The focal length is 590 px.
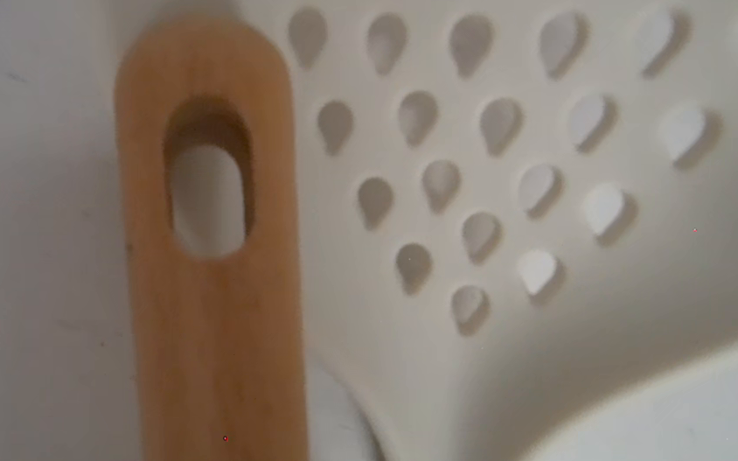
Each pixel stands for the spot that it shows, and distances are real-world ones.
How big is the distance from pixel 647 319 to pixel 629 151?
23 mm

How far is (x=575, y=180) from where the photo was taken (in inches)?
3.81

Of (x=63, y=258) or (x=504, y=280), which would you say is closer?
(x=63, y=258)

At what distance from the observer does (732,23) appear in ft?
0.289

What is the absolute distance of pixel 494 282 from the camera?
103 millimetres

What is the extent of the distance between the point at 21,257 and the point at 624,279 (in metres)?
0.089

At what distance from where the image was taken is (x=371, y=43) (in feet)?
0.299

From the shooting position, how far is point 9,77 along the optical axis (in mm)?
77

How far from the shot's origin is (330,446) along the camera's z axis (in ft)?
0.345

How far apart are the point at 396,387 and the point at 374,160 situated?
0.037 meters

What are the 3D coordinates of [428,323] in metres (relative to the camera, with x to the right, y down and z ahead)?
(0.009, 0.015, 0.104)

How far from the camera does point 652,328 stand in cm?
9.5

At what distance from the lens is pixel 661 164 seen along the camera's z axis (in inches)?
3.70

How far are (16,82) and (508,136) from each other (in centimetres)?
7.2

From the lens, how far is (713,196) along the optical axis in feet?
0.303

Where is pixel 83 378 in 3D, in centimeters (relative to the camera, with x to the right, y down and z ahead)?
(-4.4, 2.1, 8.3)

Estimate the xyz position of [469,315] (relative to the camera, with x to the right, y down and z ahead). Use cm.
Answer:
(1.6, 1.4, 10.6)

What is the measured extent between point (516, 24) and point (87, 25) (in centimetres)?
6.0

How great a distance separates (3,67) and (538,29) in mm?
74

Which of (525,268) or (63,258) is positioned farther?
(525,268)
